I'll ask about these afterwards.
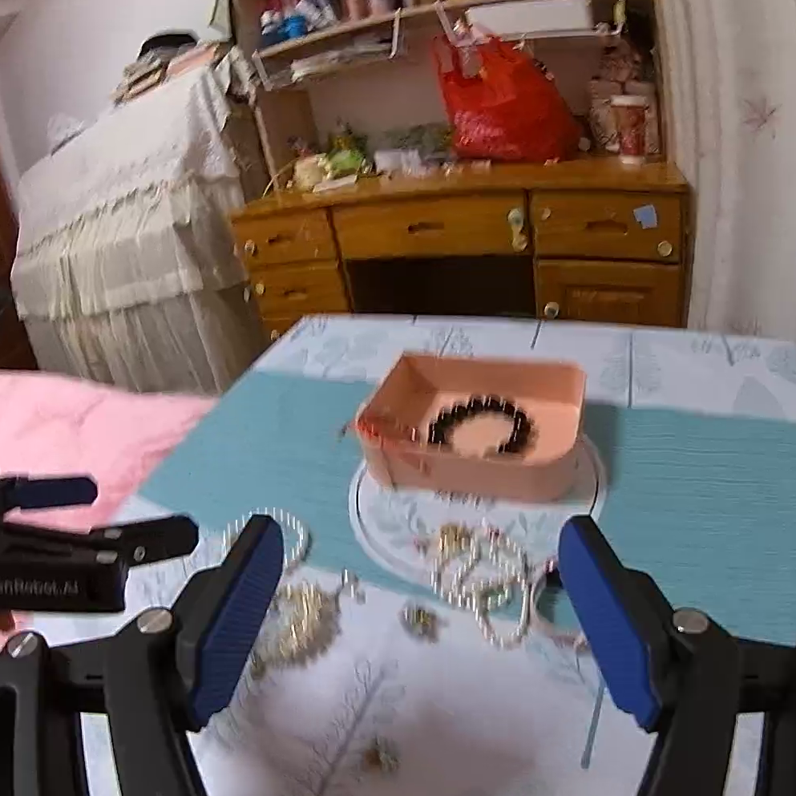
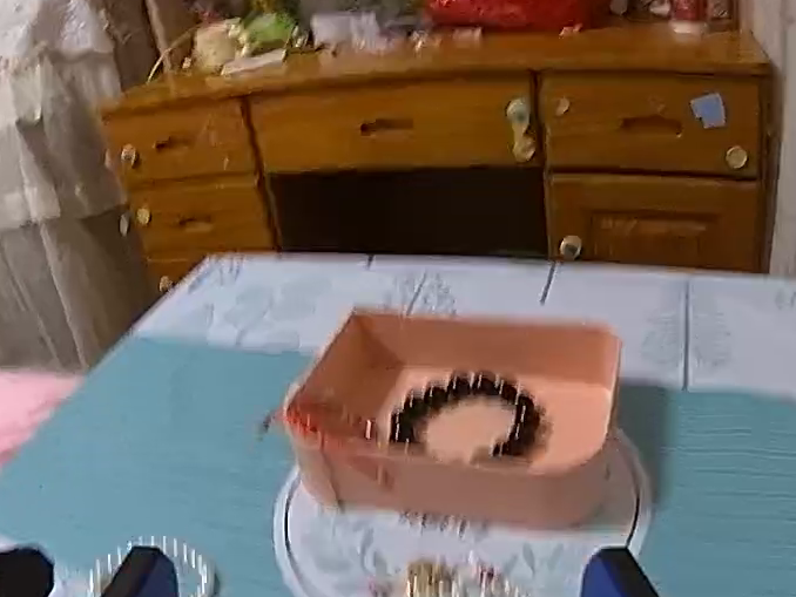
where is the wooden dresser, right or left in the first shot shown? right
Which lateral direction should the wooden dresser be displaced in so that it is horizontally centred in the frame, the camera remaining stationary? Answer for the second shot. left
